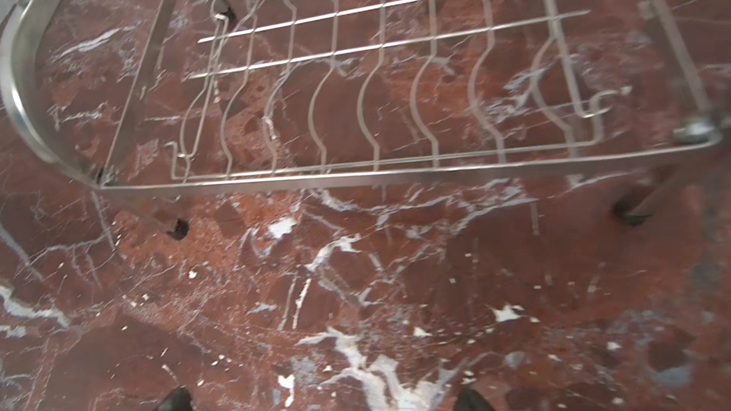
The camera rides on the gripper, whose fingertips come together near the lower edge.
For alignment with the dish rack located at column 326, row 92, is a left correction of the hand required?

Nope

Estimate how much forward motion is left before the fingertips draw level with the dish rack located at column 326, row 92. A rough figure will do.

Estimated 0.25 metres.

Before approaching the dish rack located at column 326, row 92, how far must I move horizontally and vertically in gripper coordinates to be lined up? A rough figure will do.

Move 0.01 metres right and 0.03 metres up.

